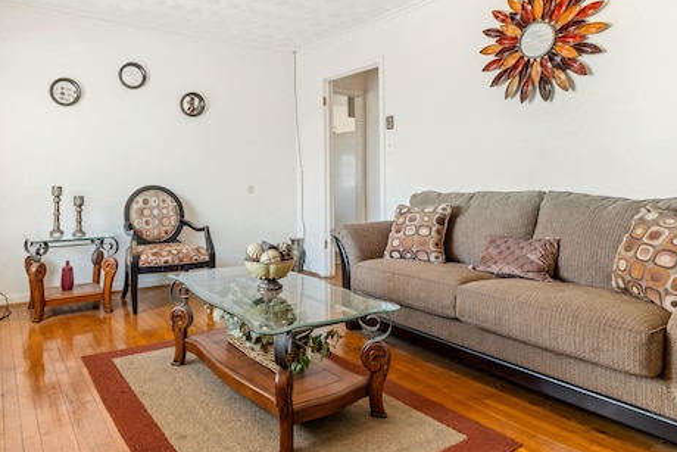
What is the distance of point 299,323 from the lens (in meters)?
1.86

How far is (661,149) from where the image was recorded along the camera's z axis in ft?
8.62

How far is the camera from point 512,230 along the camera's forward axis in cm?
290

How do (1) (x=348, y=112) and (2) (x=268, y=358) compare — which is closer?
(2) (x=268, y=358)

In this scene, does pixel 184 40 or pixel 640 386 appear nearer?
pixel 640 386

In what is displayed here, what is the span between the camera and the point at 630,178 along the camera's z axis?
2.74 metres

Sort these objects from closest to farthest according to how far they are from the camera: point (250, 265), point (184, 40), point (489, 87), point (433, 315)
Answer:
point (250, 265), point (433, 315), point (489, 87), point (184, 40)

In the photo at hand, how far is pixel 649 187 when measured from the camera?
2676 mm

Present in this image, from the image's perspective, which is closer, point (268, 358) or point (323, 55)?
point (268, 358)

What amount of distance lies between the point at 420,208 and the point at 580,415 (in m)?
1.52

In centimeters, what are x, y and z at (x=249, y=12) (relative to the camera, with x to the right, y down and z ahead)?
(-78, -185, 383)

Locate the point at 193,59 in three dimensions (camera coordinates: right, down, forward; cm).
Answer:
(-145, -165, 438)

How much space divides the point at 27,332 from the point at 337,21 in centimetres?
353

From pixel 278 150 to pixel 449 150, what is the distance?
209cm

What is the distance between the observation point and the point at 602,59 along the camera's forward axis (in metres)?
2.79

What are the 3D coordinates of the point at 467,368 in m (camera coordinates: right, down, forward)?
(0.70, 0.78, 2.72)

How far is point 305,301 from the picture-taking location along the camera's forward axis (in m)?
2.24

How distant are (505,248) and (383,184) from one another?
1.57m

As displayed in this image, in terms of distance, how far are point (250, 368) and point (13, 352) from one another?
163 cm

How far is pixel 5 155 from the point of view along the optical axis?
137 inches

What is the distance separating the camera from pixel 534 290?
7.42 ft

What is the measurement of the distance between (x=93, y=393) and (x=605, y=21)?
11.1 feet

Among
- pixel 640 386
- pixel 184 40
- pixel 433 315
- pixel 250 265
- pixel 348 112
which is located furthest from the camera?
pixel 348 112
